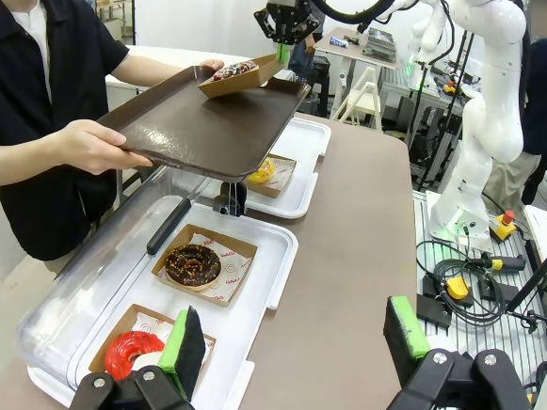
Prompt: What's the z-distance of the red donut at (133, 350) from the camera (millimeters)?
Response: It's about 410 mm away.

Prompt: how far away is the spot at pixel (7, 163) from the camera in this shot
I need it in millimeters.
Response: 408 mm or so.

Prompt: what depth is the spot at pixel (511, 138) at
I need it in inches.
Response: Approximately 27.2 in.

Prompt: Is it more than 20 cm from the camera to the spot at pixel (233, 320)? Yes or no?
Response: Yes.

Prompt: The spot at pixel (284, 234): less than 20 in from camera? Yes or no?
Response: No.

